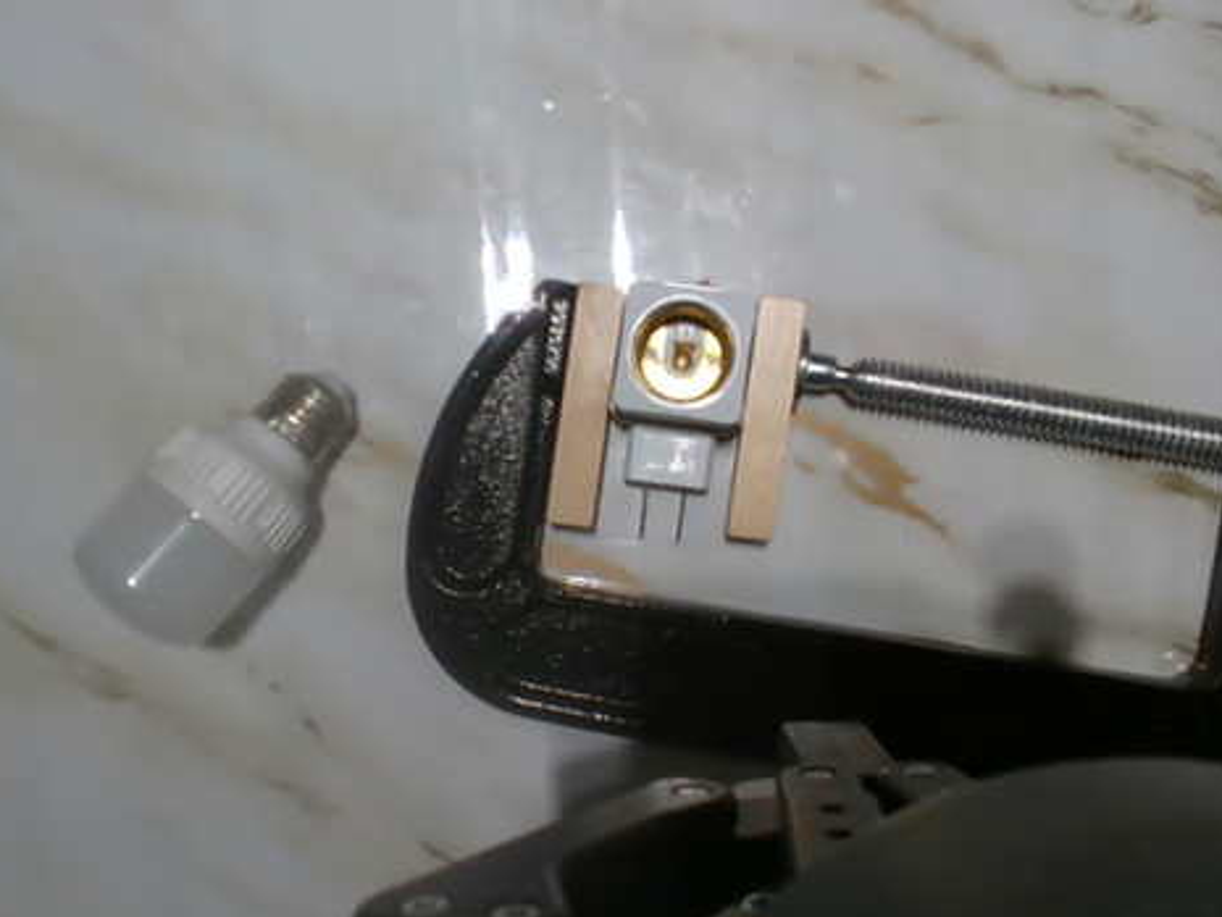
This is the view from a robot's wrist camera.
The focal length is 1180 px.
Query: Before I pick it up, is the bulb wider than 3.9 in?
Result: no
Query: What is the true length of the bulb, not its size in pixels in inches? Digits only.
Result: 3.8
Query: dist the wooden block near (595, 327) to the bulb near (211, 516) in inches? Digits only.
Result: 4.9
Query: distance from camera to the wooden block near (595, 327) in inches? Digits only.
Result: 14.3
